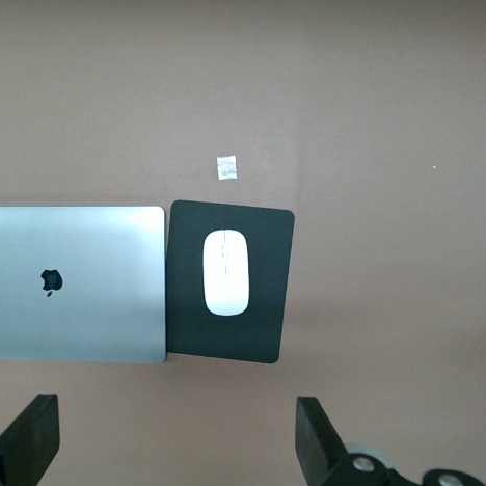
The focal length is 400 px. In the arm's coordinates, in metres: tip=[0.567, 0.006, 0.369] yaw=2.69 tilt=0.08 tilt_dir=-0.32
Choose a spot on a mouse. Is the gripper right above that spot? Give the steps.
Mouse: pixel (226, 271)
Where the gripper would land: (217, 272)
Error right in the picture: about 0.013 m
Error up in the picture: about 0.002 m
Picture right, in the arm's axes = (cos(yaw), sin(yaw)) = (cos(2.69), sin(2.69)) = (-0.900, 0.436)
Picture up, in the arm's axes = (-sin(yaw), cos(yaw)) = (-0.436, -0.900)
Move = error right * picture right + error up * picture up = 0.013 * (-0.900, 0.436) + 0.002 * (-0.436, -0.900) = (-0.013, 0.004) m
Target = tip + move = (0.567, 0.006) + (-0.013, 0.004) = (0.554, 0.010) m
Length of the move = sqrt((-0.013)^2 + 0.004^2) = 0.014 m
Lined up (within 0.02 m)? 0.014 < 0.02, so yes
